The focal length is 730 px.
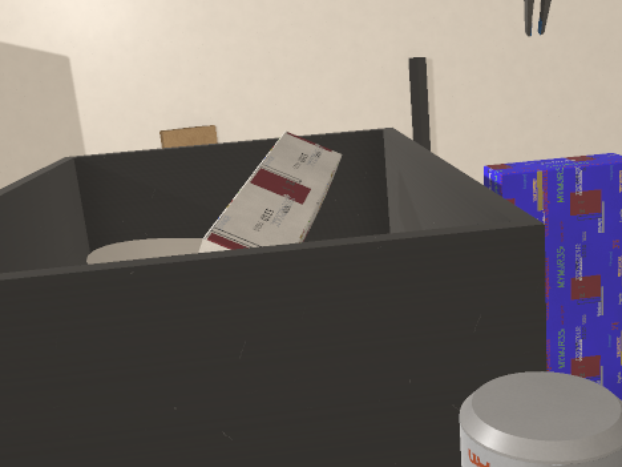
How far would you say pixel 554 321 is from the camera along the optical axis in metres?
0.446

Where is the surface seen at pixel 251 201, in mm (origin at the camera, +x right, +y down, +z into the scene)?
(-37, -20, 464)

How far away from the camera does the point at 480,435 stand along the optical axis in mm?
214

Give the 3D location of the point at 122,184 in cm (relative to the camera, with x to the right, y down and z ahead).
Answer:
(-17.0, -4.5, 67.1)

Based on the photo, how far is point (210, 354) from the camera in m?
0.299

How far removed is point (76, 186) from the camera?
663mm

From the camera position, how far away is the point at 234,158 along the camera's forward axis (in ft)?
2.200

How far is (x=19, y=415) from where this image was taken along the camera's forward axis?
301 mm

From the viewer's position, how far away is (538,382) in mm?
237

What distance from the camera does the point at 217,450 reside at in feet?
1.015

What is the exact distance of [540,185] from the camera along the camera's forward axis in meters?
0.425
